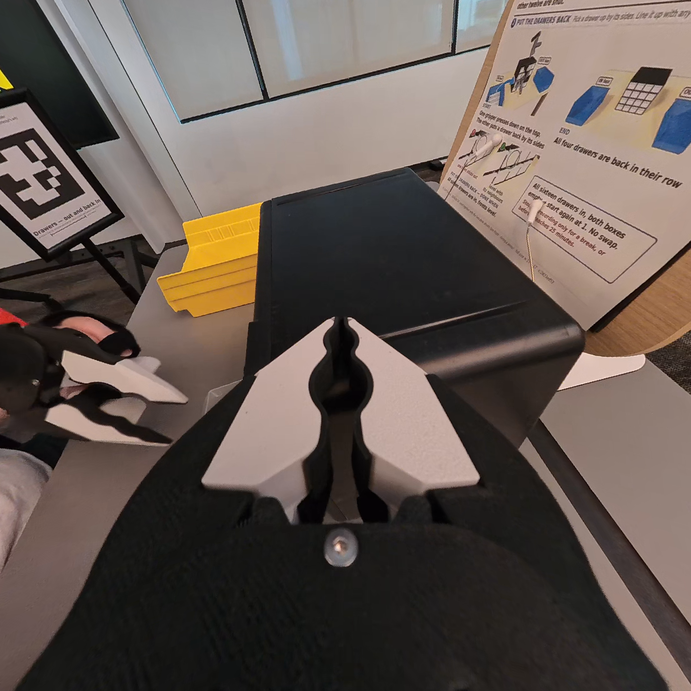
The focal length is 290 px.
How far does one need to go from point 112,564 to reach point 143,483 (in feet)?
0.05

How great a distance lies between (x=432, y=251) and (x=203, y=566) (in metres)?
0.19

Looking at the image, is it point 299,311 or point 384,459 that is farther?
point 299,311

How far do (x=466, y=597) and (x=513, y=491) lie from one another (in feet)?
0.09

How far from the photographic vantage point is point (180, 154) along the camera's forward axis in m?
2.40

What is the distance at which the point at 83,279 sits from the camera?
8.158ft

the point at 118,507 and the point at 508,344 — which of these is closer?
the point at 508,344

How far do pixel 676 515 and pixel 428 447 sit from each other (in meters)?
0.34

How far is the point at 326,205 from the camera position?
269 millimetres

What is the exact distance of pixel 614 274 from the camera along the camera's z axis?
0.20 m

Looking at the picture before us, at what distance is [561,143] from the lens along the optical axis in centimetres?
24.0

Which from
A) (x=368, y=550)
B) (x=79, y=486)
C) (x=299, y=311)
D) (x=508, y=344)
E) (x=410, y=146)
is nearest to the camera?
(x=368, y=550)

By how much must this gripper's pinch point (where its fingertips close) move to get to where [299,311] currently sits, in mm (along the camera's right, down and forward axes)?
(-26, -7, 20)

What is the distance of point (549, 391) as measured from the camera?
15.9 cm

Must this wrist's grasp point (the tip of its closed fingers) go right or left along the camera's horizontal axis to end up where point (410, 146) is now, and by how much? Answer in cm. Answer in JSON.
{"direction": "right", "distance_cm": 60.4}

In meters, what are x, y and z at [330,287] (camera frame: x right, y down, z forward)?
(-0.009, -0.036, 0.183)

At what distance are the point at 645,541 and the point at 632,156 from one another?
297mm

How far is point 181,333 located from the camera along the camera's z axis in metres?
0.53

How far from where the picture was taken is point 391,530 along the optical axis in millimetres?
52

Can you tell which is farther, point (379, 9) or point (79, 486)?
point (379, 9)

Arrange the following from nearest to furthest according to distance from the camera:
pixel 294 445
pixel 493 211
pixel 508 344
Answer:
pixel 294 445 < pixel 508 344 < pixel 493 211

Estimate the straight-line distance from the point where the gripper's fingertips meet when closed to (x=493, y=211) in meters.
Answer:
0.26

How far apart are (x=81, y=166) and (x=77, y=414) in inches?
35.32

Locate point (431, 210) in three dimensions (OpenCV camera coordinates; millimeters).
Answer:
(68, -107, 229)

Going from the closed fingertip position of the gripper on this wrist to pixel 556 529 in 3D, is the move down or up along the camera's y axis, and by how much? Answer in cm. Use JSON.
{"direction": "down", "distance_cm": 4.9}

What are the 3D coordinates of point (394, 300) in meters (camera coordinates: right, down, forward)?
(0.028, -0.026, 0.165)

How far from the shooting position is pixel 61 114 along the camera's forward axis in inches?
42.00
